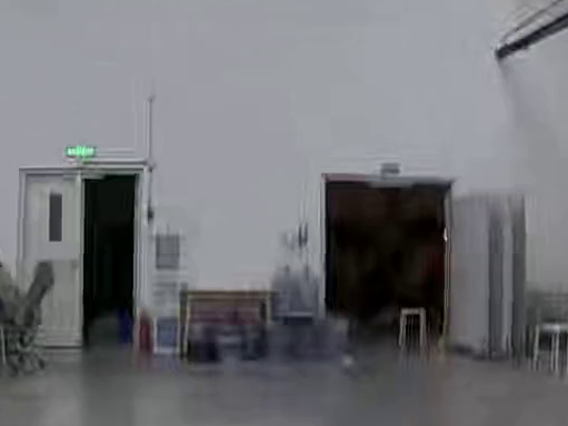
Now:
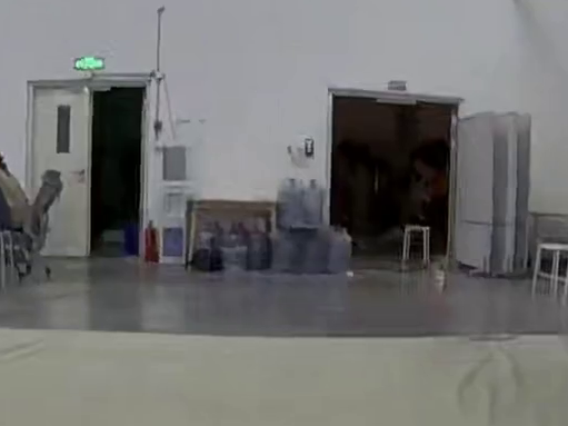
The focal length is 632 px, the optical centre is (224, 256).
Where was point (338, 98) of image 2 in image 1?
[331, 183]
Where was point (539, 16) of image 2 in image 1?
[528, 91]
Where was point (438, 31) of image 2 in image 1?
[429, 112]
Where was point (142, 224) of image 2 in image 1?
[136, 312]
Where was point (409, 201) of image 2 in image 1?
[402, 280]
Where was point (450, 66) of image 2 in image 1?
[441, 145]
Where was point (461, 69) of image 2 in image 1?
[452, 148]
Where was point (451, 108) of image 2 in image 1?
[444, 189]
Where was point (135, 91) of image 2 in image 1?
[127, 179]
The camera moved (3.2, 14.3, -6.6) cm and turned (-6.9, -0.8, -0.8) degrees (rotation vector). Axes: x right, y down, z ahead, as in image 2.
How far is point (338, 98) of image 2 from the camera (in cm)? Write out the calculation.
Same point in image 1: (331, 183)
Lens distortion: small
Without the rotation = (331, 183) rotated by (6.9, 0.8, 0.8) degrees = (344, 106)
Parallax in y = 106 - 98 = 8 px, too small to triangulate
Estimated depth: about 740.9 cm
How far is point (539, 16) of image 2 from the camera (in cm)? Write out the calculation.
Same point in image 1: (528, 91)
Lens distortion: too large to triangulate
Estimated depth: about 730.4 cm
